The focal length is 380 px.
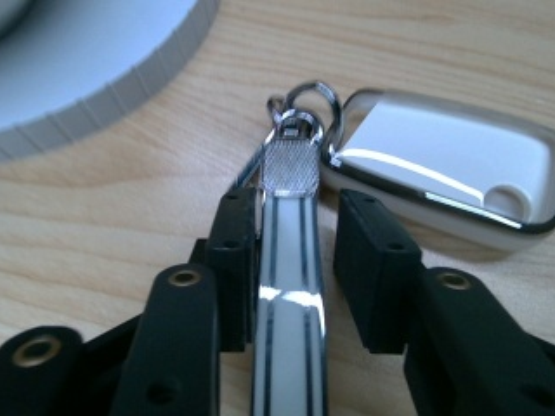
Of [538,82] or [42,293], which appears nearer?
[42,293]

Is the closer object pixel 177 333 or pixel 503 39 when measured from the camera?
pixel 177 333

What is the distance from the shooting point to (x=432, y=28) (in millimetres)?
149

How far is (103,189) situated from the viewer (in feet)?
0.397

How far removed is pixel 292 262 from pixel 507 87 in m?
0.113

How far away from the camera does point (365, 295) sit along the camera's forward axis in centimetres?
7.8

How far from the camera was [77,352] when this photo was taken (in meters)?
0.055

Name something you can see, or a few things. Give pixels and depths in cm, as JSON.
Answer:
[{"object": "white key fob", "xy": [446, 174], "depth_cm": 10.9}, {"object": "flat striped metal strap", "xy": [290, 286], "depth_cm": 7.9}]

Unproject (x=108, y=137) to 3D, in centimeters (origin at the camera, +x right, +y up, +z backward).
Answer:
(-5.9, 2.4, -12.9)

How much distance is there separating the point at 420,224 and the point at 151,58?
103mm

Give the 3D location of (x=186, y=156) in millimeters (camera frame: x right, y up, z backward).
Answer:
(-31, 17, -126)

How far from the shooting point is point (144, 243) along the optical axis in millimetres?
114

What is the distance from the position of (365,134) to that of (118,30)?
0.092m

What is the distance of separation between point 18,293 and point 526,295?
0.147m

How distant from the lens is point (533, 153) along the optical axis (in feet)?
0.362

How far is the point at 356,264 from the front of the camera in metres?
0.081

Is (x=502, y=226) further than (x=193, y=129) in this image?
No

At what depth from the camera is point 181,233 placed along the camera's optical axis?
0.116 metres
